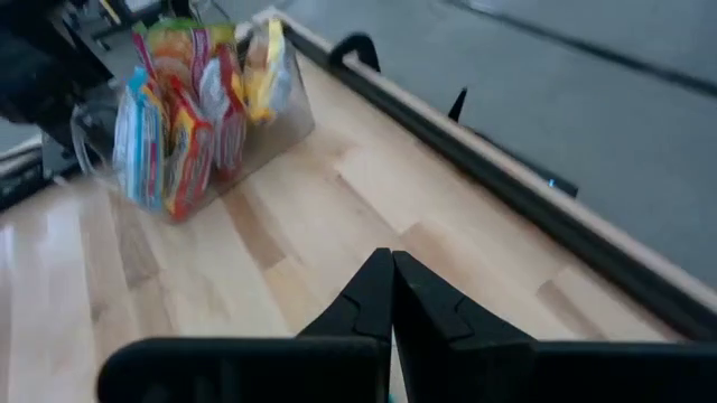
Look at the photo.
What's nearer the camera in this picture, point 527,219 or point 347,55?
(A) point 347,55
(B) point 527,219
=> B
Checking: how far is point 128,235 from my camera right now?
(A) 44.7 centimeters
(B) 78.5 centimeters
=> A
Relative to the camera, is point 85,271 farther off than point 528,289?
(A) No
(B) Yes
=> B
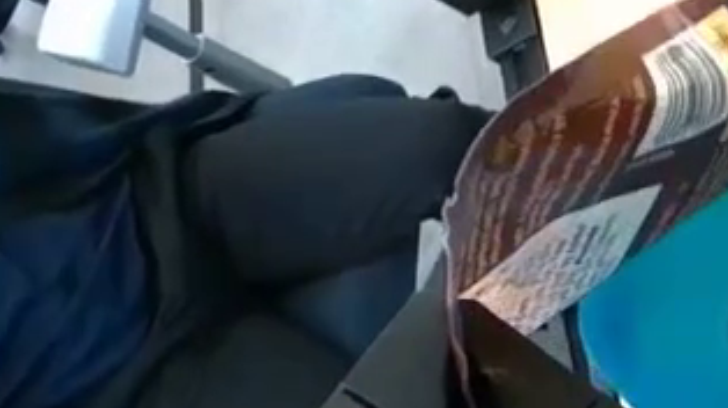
What's nearer the camera in this picture, point 520,79 or point 397,47?
(A) point 397,47
(B) point 520,79
=> B
Checking: how far is point 420,128 from my camera right now?
(A) 129.5 centimeters
(B) 182.9 centimeters
(C) 64.9 centimeters
(D) 91.7 centimeters
=> C
Relative to the camera, is point 91,42 farther off than point 246,38?
(A) No
(B) Yes
=> A
